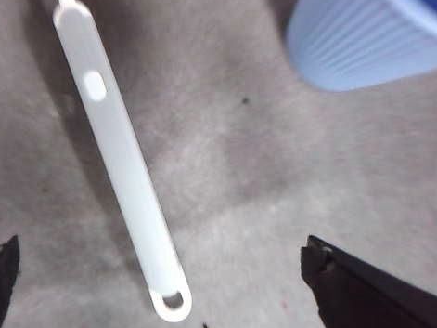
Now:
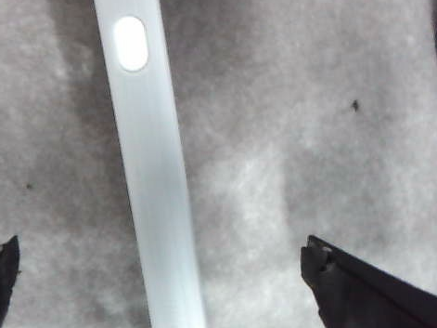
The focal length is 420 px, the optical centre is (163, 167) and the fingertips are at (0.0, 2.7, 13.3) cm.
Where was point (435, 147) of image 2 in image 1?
[303, 117]
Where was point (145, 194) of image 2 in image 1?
[121, 176]
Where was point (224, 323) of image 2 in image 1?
[192, 260]
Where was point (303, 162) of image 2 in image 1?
[221, 141]
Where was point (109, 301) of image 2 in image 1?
[110, 258]
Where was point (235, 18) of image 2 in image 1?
[158, 62]
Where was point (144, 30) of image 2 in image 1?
[101, 77]
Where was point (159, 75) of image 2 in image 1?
[115, 102]
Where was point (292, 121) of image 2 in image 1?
[208, 117]
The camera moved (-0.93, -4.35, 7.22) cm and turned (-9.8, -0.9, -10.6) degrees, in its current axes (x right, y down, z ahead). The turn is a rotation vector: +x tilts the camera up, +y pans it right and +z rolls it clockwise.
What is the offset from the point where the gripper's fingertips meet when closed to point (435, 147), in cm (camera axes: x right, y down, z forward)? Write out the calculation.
Match in image 1: (303, 117)
Lens distortion: small
With the camera's turn undone = (303, 117) rotated by (9.8, 0.9, 10.6) degrees = (329, 71)
Parallax in x = 329 - 435 = -106 px
Pixels from centre = 329 - 163 = 166 px
Depth = (focal length * move right - pixels from centre * move ahead) / parallax = (420 * (-0.93) - 166 * 7.22) / (-106) = (-390.6 - 1198.52) / (-106) = -1589.12 / (-106) = 15.0 cm
Right of the camera = (x - centre x) * depth / focal length = (435 - 163) * 15.0 / 420 = 9.7 cm
Down from the camera = (y - centre y) * depth / focal length = (147 - 167) * 15.0 / 420 = -0.7 cm
From the fingertips = (right, down, depth) - fingertips = (9.7, -0.7, 15.0) - (0.0, 2.7, 13.3) = (9.7, -3.4, 1.7) cm
Would closing now pinch that exact spot? no
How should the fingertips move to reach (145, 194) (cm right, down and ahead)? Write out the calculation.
Match in image 1: (121, 176)
Lens distortion: small
With the camera's turn undone = (121, 176) rotated by (9.8, 0.9, 10.6) degrees = (133, 97)
Parallax in y = 97 - 194 = -97 px
Pixels from centre = 97 - 167 = -70 px
Depth = (focal length * move down - pixels from centre * move ahead) / parallax = (420 * (-4.35) - (-70) * 7.22) / (-97) = (-1827 - (-505.4)) / (-97) = -1321.6 / (-97) = 13.6 cm
Right of the camera = (x - centre x) * depth / focal length = (145 - 163) * 13.6 / 420 = -0.6 cm
Down from the camera = (y - centre y) * depth / focal length = (194 - 167) * 13.6 / 420 = 0.9 cm
From the fingertips = (right, down, depth) - fingertips = (-0.6, 0.9, 13.6) - (0.0, 2.7, 13.3) = (-0.6, -1.8, 0.3) cm
Would closing now pinch that exact spot? maybe
